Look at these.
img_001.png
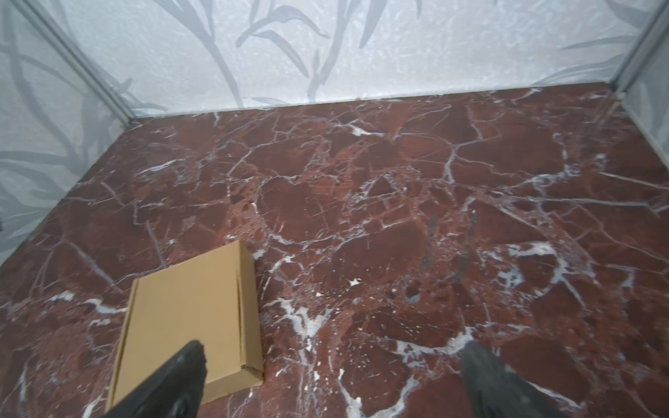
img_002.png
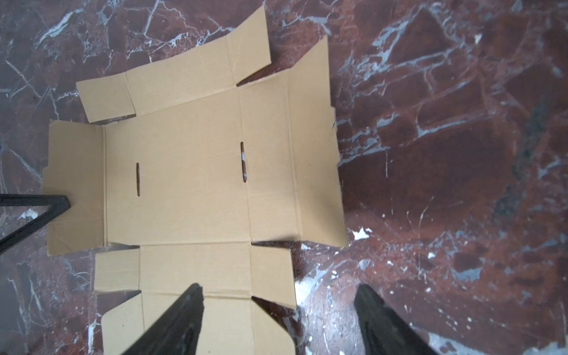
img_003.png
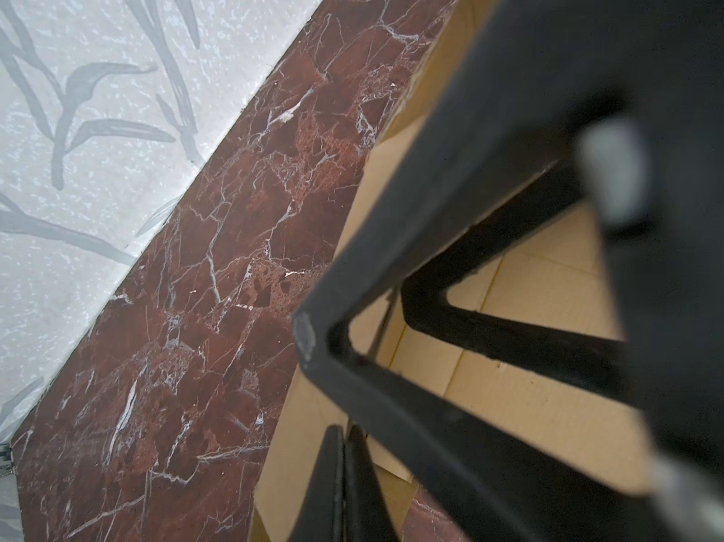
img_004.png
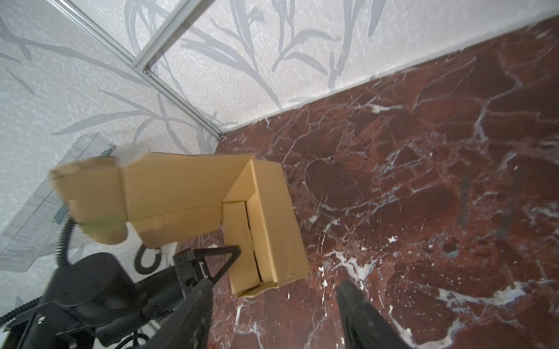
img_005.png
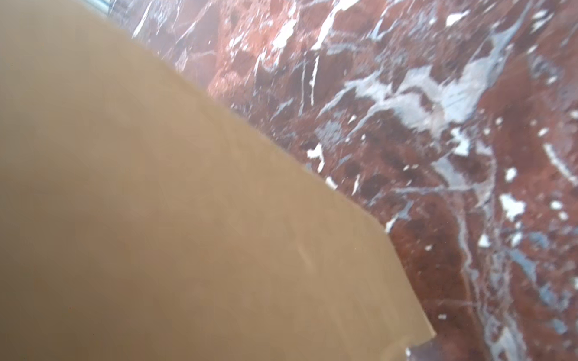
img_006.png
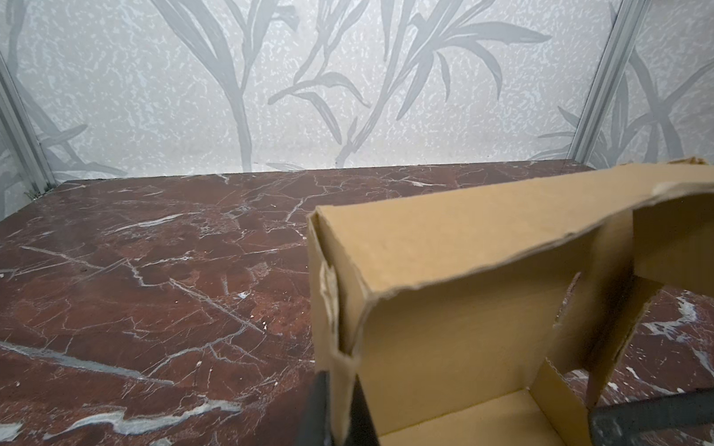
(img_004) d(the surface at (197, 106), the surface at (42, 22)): 472 millimeters
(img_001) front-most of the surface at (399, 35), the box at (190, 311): the box at (190, 311)
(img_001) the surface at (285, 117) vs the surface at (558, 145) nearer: the surface at (558, 145)
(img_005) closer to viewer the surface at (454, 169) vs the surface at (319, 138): the surface at (454, 169)
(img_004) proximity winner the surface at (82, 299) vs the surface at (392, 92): the surface at (82, 299)
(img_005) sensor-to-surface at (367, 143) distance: 162 millimeters
